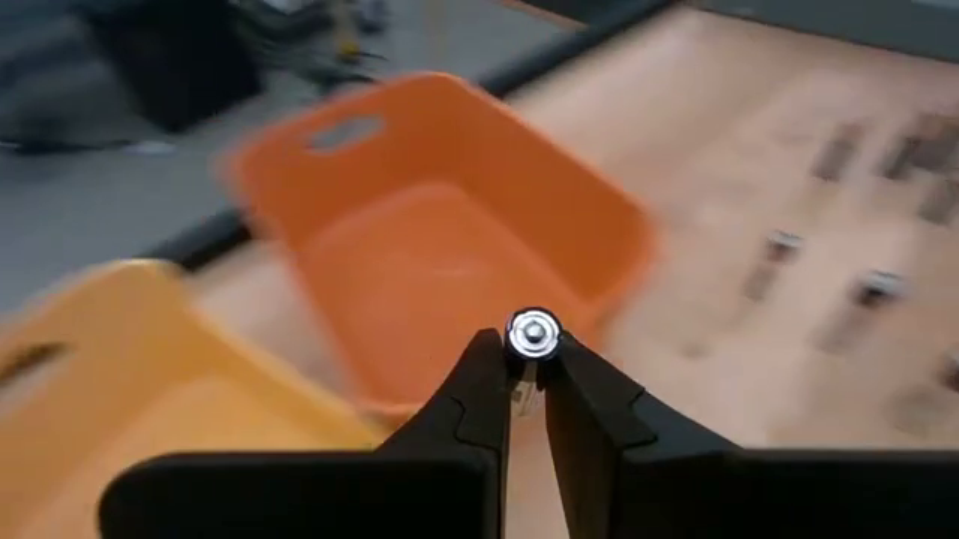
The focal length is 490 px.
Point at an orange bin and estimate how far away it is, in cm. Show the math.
Location: (444, 223)
Edge pixels: (390, 82), (495, 326)
Size in the image = sqrt((495 - 390)^2 + (326 - 82)^2) = 266 px
Actual size: about 15.7 cm
Distance = focal length * actual size / size in the image = 490 * 15.7 / 266 = 28.9 cm
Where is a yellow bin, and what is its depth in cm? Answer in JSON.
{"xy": [131, 384], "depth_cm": 22.5}
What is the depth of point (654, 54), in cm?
45.5
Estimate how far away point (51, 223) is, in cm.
172.3
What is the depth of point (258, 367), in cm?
20.9
